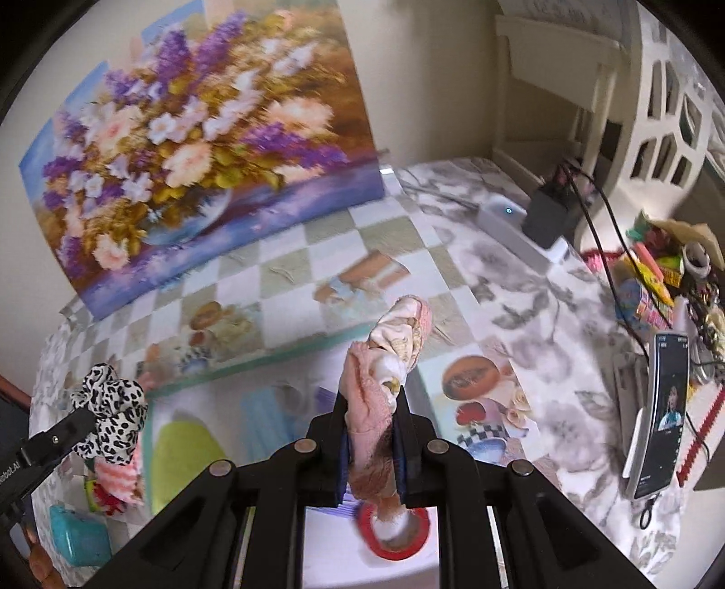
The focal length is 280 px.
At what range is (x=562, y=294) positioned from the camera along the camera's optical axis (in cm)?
25.4

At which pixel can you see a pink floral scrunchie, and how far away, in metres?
[390,358], 0.106 metres

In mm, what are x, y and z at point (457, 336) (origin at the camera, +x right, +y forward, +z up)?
(85, 250, -16)

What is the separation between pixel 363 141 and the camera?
12.03 inches

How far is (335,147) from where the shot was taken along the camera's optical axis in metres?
0.304

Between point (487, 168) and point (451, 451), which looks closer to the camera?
point (451, 451)

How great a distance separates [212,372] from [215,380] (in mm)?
17

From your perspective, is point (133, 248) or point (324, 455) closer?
point (324, 455)

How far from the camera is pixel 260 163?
0.969ft

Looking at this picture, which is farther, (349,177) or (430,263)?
(349,177)

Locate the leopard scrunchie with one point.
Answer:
[111, 408]

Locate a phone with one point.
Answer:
(657,417)

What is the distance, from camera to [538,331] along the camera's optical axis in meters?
0.239

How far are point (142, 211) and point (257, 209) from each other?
18.2cm

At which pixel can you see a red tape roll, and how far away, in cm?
(394, 530), 17.3 cm

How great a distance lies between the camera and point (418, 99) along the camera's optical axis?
0.334 meters

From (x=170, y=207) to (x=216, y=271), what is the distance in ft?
0.395

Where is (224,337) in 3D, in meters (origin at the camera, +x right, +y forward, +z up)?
(-0.164, 0.289, -0.021)

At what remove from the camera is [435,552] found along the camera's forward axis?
0.158 meters

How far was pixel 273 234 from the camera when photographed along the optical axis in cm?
36.2

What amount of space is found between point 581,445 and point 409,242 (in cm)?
28.5
